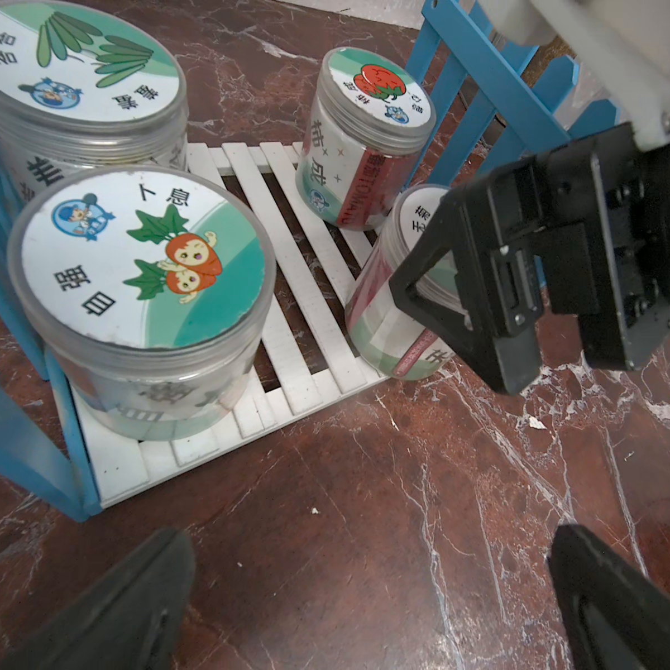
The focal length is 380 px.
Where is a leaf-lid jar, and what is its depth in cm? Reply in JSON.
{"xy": [68, 63], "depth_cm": 16.1}
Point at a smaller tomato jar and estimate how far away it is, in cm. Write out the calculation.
Pixel: (376, 92)
Edge pixels: (309, 117), (413, 168)
Apparent span = √((413 − 309)² + (168 − 117)²) = 116 px
Real span ≈ 7.8 cm
Distance = focal length × real span ÷ apparent span = 380 × 7.8 ÷ 116 = 25.6 cm
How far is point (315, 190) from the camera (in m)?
0.28
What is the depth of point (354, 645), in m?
0.19
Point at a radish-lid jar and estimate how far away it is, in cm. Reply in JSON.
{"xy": [139, 260], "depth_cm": 13.2}
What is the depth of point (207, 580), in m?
0.18
